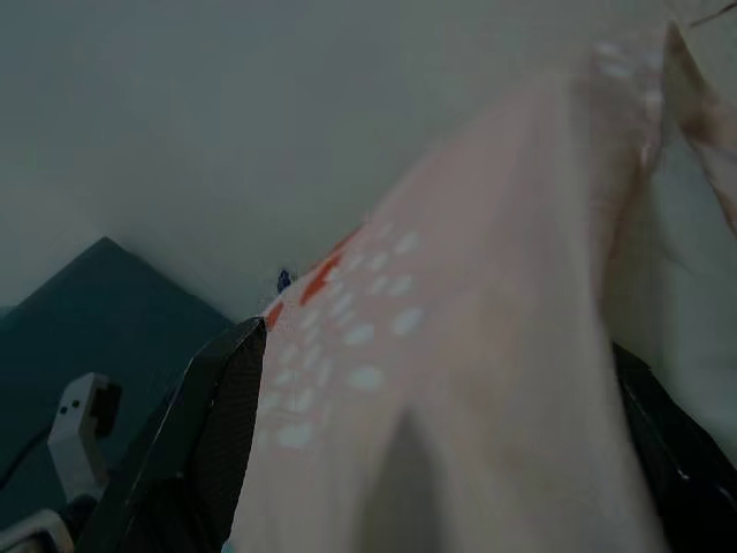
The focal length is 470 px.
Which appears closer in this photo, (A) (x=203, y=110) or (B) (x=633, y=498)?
(B) (x=633, y=498)

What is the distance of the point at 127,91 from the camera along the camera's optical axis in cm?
92.3

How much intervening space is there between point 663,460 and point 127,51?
1058 mm

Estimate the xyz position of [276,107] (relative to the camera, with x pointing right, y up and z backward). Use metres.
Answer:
(-0.179, 0.312, -0.889)

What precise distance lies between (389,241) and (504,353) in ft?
0.458

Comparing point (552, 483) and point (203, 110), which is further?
point (203, 110)

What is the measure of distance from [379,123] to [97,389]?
27.33 inches

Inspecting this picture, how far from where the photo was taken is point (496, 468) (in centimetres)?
10.2

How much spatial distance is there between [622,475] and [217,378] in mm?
70

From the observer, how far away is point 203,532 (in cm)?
7.2

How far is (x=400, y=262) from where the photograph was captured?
0.729 feet

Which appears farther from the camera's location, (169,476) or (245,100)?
(245,100)

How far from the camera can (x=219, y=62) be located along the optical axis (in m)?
0.868

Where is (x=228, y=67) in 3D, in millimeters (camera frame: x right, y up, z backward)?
(-266, 381, -869)

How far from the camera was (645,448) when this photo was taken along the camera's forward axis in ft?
0.247

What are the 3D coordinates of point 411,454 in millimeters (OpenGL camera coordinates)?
(11, -48, -124)

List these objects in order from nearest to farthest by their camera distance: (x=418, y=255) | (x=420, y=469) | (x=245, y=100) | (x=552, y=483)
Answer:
(x=552, y=483), (x=420, y=469), (x=418, y=255), (x=245, y=100)

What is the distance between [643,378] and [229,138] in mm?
959

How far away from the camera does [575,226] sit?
0.116 meters

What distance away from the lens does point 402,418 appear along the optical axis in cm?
13.5

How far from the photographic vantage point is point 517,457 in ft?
0.326

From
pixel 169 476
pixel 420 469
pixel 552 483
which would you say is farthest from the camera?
pixel 420 469
